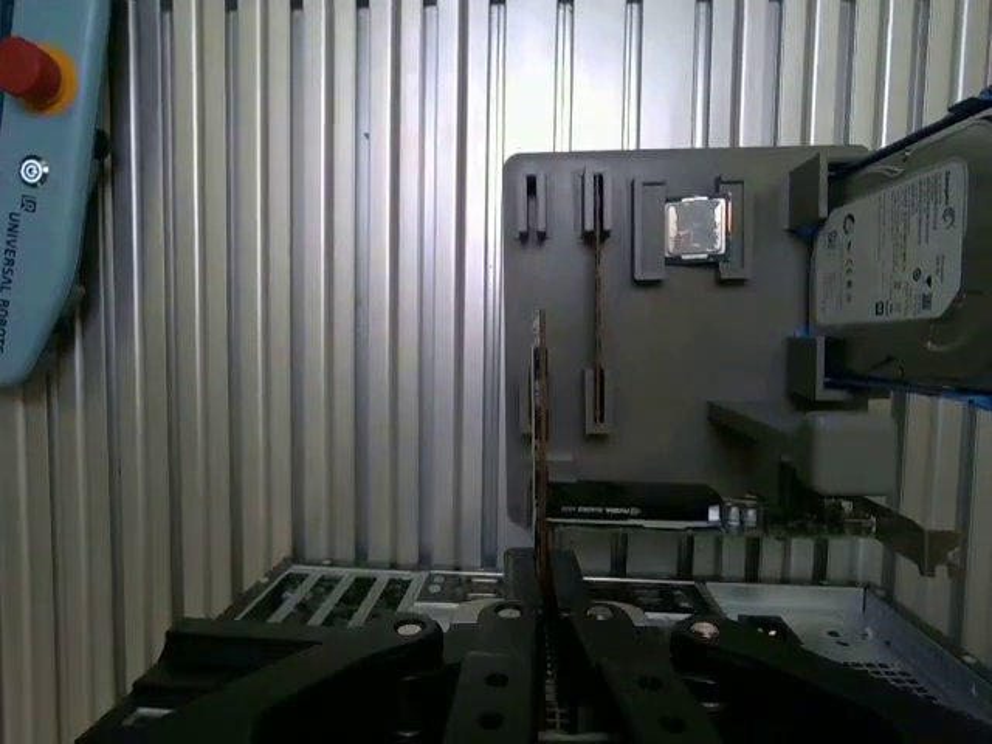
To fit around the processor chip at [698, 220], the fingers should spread 3 centimetres.
